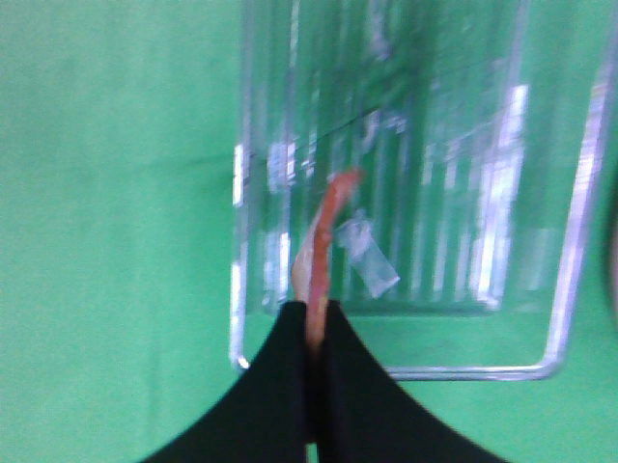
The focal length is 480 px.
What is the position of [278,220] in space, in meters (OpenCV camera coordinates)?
(-0.013, 0.005, 0.224)

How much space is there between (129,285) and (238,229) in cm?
6.0

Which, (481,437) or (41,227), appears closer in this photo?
(41,227)

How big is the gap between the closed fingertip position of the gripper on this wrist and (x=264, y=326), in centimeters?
12.2

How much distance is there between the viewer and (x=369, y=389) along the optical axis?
0.078m

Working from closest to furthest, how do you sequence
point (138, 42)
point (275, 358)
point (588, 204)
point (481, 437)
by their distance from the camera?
point (275, 358) < point (138, 42) < point (588, 204) < point (481, 437)

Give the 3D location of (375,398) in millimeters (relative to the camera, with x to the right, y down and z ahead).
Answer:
(11, 30, 75)

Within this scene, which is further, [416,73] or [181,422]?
[181,422]

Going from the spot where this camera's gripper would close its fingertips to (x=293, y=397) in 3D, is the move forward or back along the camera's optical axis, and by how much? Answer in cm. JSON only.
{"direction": "back", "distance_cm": 4.5}

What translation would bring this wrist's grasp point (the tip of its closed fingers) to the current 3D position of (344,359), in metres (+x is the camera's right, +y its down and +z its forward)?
(0.007, -0.004, -0.033)

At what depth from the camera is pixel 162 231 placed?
226 millimetres

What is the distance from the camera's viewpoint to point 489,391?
9.81 inches

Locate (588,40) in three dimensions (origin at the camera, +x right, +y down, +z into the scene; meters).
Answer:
(0.123, -0.075, 0.210)

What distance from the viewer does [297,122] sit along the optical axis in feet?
0.711

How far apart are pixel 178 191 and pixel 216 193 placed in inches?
0.70

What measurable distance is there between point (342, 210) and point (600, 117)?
12.5cm

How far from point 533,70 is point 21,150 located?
0.758 feet

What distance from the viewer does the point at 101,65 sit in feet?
0.690

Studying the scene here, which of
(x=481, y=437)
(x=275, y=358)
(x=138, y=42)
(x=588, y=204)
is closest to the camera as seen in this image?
(x=275, y=358)

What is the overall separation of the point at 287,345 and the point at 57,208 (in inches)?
6.83

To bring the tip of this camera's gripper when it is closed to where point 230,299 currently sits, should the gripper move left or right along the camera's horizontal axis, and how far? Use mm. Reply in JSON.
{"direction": "left", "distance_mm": 38}

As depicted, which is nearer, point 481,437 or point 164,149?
point 164,149

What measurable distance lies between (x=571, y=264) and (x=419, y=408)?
0.198 metres

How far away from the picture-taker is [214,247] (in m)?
0.229

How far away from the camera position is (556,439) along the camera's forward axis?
0.841ft

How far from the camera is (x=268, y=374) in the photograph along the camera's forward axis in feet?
0.273

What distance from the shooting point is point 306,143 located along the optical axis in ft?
0.716
